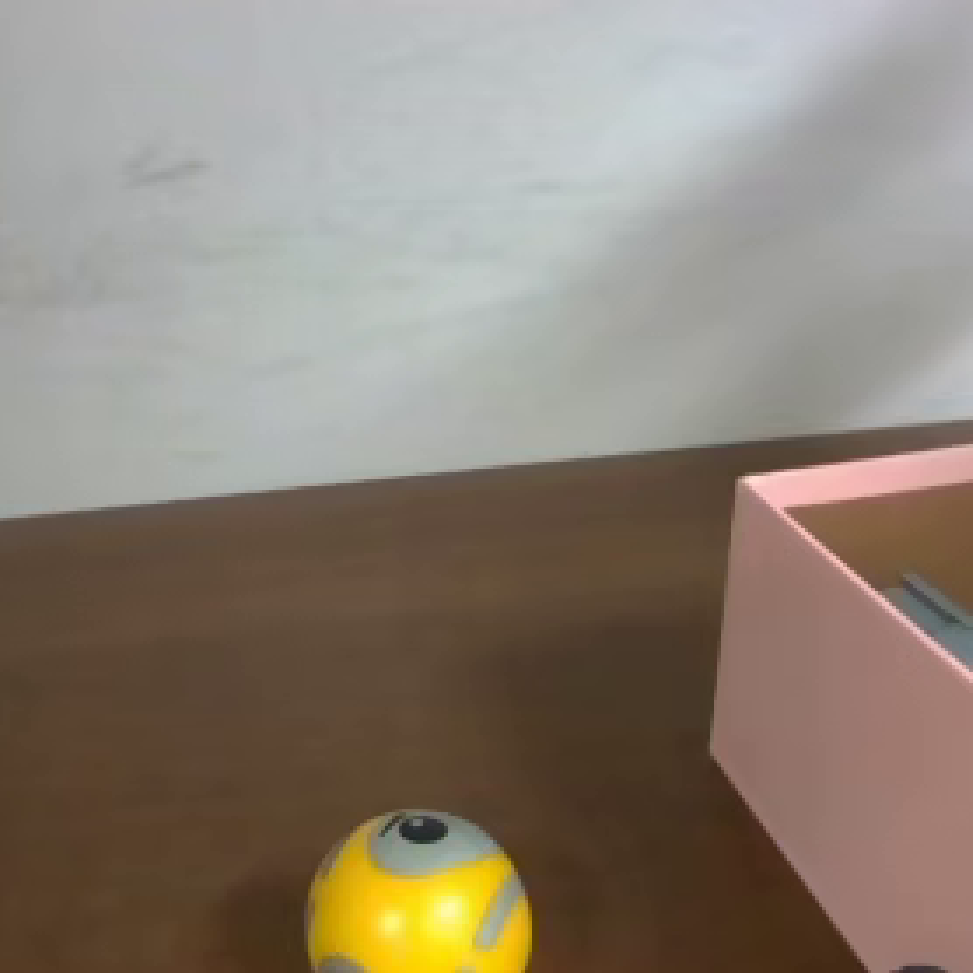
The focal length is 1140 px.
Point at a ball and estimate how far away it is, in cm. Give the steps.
Position in the image: (418, 908)
Opposite edges: (309, 924), (530, 924)
Apparent span = 530 - 309 = 221 px
True span ≈ 5.4 cm
Distance = focal length * true span / apparent span = 1140 * 5.4 / 221 = 27.9 cm
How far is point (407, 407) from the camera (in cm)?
60.7
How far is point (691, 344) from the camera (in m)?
0.598
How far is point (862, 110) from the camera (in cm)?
54.4
